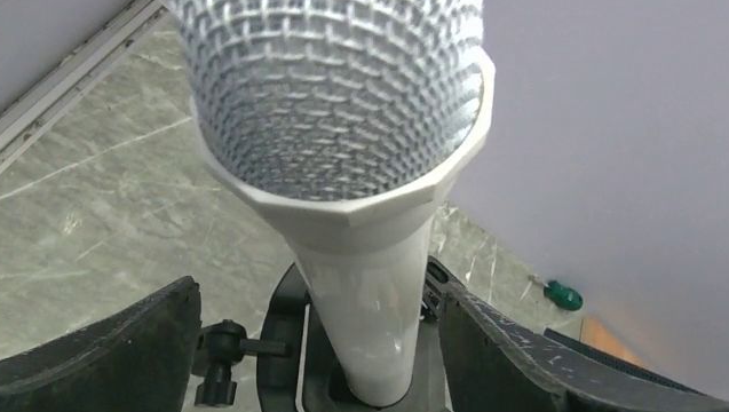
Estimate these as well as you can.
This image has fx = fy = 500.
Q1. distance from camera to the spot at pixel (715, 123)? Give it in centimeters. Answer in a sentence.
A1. The depth of the spot at pixel (715, 123) is 51.0 cm.

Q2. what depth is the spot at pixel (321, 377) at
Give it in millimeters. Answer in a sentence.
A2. In this image, the depth of the spot at pixel (321, 377) is roughly 186 mm.

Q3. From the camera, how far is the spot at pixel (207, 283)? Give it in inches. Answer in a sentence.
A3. The spot at pixel (207, 283) is at a depth of 18.8 in.

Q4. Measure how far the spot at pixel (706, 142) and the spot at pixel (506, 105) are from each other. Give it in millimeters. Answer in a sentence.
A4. From the spot at pixel (706, 142) to the spot at pixel (506, 105) it is 205 mm.

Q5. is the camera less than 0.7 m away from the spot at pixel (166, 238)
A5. Yep.

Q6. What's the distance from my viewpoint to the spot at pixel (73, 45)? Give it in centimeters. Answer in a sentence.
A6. Looking through the camera, the spot at pixel (73, 45) is about 50.9 cm away.

